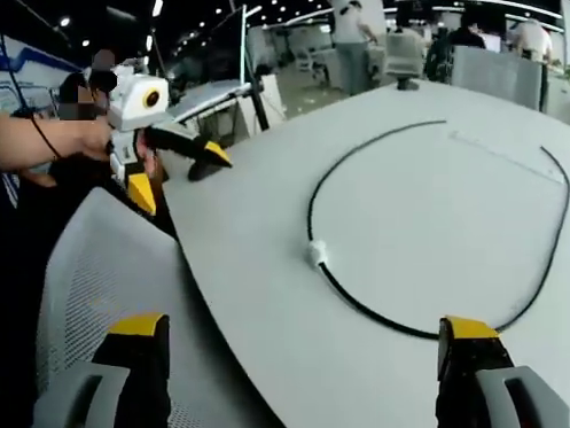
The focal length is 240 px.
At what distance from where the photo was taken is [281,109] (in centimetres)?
202.8

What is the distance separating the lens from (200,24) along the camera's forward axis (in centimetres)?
338.8

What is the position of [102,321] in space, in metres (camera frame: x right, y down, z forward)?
(-0.176, 0.106, 0.168)

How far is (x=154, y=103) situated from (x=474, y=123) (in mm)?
715

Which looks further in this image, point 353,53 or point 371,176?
point 353,53

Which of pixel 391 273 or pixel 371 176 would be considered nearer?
pixel 391 273

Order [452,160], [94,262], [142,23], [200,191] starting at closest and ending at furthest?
[94,262], [452,160], [200,191], [142,23]

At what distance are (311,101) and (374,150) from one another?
3337 millimetres

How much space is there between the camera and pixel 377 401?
0.480ft

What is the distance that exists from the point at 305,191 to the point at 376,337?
0.263 metres

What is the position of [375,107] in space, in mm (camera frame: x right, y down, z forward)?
(282, -333, 671)

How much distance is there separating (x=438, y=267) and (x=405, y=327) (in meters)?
0.084

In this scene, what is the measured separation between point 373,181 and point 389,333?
253 mm

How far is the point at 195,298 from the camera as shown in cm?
29.0

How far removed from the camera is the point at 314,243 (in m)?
0.280

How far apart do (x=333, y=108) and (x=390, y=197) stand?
50.7 cm

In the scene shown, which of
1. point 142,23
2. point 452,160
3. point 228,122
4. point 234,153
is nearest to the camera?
point 452,160

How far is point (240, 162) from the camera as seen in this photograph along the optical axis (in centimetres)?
55.0

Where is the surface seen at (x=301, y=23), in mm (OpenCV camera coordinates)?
(304, -4170, 4124)

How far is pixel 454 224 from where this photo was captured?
0.264m

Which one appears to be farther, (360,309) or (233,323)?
(233,323)

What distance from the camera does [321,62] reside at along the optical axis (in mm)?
3852

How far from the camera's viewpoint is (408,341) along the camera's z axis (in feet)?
0.591
